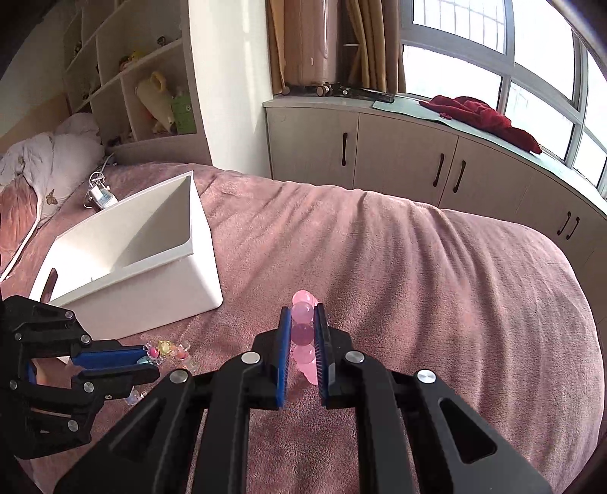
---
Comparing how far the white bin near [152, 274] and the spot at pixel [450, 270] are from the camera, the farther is the spot at pixel [450, 270].
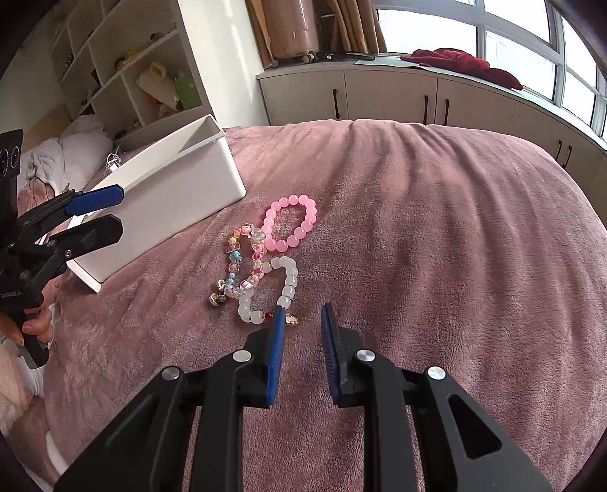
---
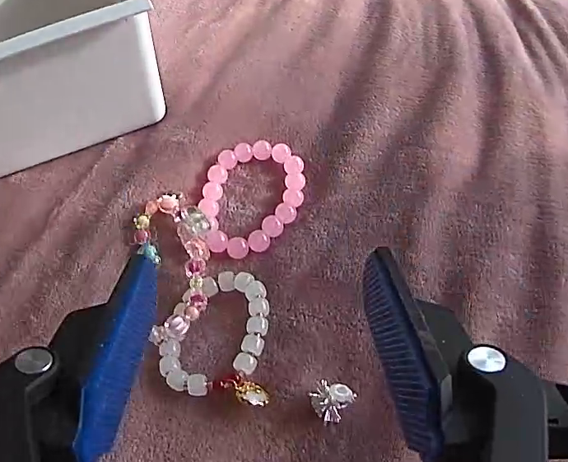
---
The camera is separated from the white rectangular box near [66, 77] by 10.5 in.
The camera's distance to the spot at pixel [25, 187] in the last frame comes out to 11.7 in.
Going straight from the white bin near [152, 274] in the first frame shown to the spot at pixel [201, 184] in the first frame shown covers 12.7 in.
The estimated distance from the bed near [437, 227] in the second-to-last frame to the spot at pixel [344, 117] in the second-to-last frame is 32.3 in.
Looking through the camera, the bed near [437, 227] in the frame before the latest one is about 7.4 in away.
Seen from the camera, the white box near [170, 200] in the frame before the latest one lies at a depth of 10.0 in.
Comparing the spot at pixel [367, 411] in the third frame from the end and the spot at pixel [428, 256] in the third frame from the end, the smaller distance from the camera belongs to the spot at pixel [367, 411] in the third frame from the end.
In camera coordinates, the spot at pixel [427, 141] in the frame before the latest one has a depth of 11.9 in.
